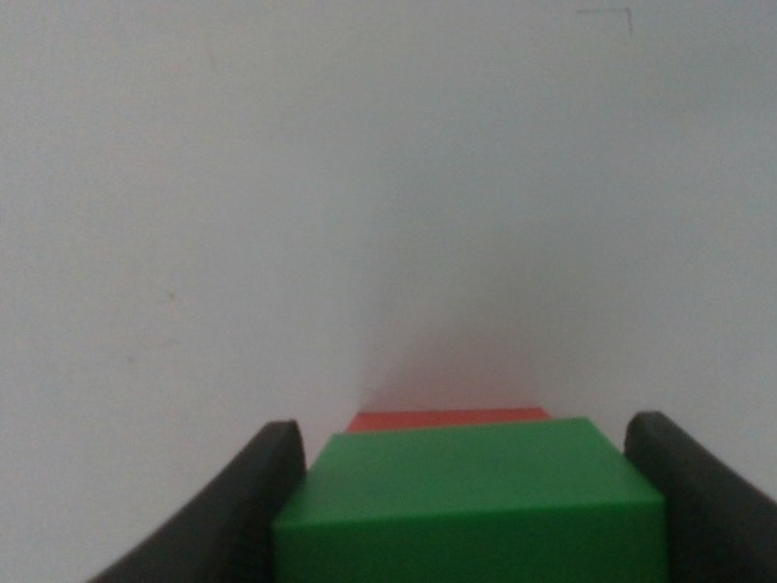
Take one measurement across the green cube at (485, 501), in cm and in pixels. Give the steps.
Physical size ~ 5.2 cm
Endpoints: (290, 501), (662, 501)
Size in pixels = 662 - 290 = 372 px
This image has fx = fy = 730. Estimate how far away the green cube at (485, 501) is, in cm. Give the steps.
Distance = focal length * physical size / size in pixels = 730 * 5.2 / 372 = 10.2 cm
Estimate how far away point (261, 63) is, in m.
0.192
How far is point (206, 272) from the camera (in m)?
0.189
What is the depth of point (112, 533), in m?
0.186
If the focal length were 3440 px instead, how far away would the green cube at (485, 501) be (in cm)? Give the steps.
Distance = focal length * physical size / size in pixels = 3440 * 5.2 / 372 = 48.1 cm
